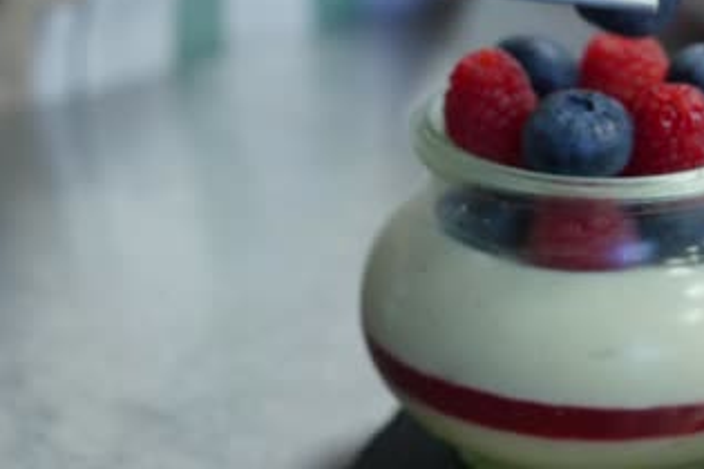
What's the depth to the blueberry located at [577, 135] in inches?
15.8 inches

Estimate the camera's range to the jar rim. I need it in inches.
16.1 inches

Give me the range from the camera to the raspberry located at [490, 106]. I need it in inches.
16.5 inches

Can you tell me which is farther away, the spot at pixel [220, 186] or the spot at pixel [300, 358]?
The spot at pixel [220, 186]

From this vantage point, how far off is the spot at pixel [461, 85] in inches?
16.7 inches

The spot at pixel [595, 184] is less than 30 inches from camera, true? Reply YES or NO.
YES

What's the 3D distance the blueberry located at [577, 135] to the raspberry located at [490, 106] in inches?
0.9 inches

